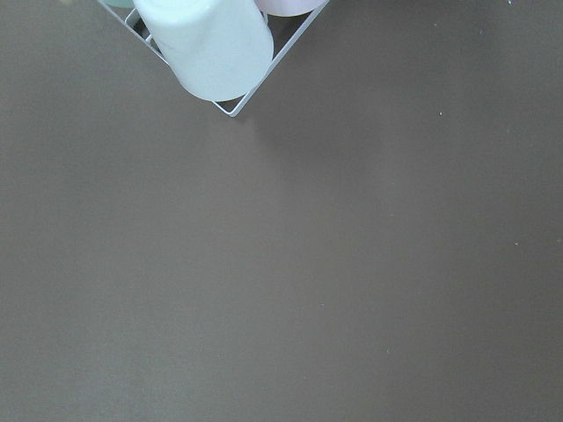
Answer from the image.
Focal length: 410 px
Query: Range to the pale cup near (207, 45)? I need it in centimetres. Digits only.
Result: 24.3
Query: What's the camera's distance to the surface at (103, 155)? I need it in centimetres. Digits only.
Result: 39.5
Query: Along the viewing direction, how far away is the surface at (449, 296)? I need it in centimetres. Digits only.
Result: 37.2
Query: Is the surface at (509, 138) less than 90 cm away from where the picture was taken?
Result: Yes
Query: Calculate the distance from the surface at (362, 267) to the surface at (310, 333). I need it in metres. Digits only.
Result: 0.079
